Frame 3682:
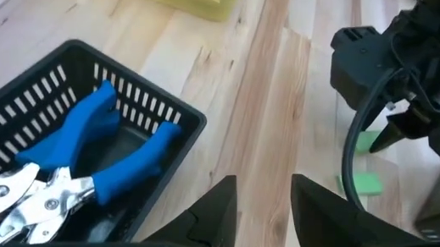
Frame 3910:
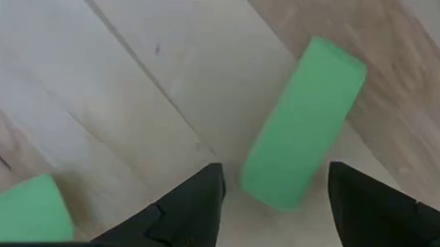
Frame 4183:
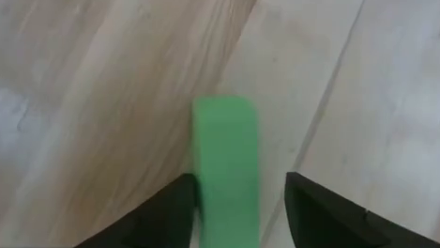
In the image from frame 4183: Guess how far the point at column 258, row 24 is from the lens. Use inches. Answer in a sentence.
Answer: From where the picture was taken, the point at column 258, row 24 is about 3.3 in away.
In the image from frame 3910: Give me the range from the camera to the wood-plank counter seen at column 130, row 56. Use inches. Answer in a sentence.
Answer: The distance from the camera to the wood-plank counter seen at column 130, row 56 is 4.2 in.
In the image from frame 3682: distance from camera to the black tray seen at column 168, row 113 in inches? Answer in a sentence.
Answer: In camera coordinates, the black tray seen at column 168, row 113 has a depth of 8.6 in.
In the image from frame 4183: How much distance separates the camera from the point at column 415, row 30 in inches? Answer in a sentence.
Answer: The point at column 415, row 30 has a depth from the camera of 4.1 in.
